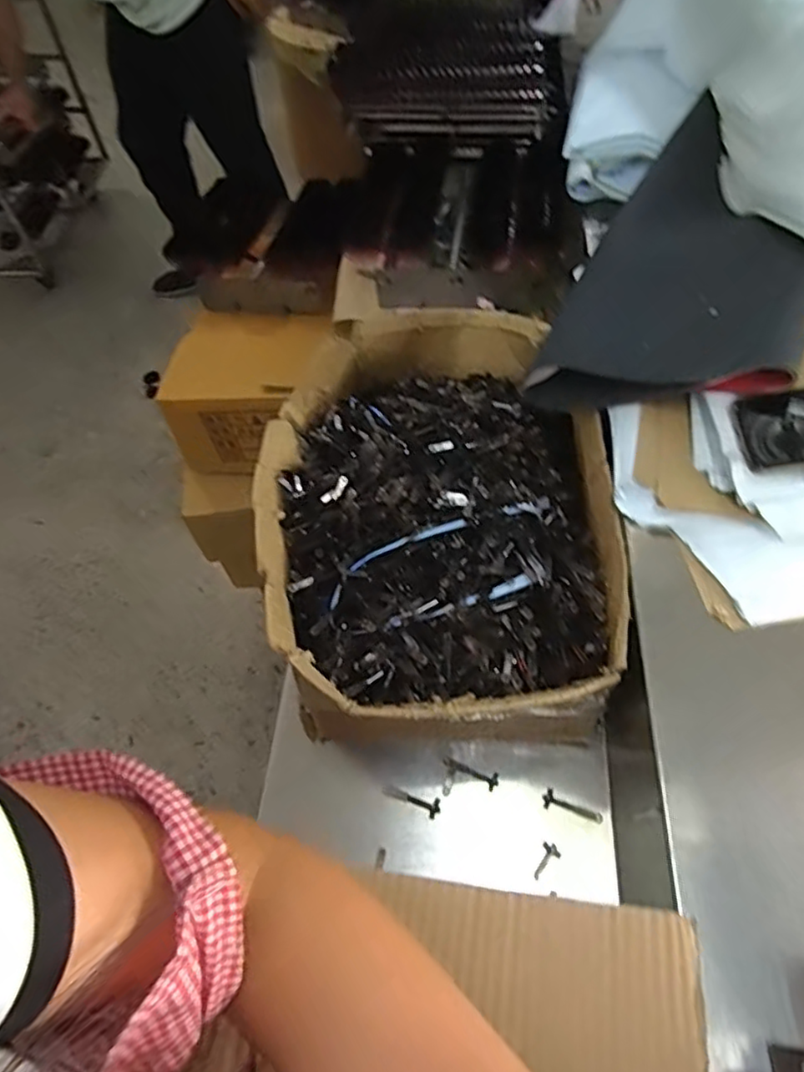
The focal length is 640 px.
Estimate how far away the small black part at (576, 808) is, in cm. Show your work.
Edge pixels: (543, 795), (600, 824)
Real span ≈ 5.5 cm
Span in pixels = √((600 − 543)² + (824 − 795)²) = 64 px
Depth = focal length × real span / span in pixels = 640 × 5.5 / 64 = 55.0 cm
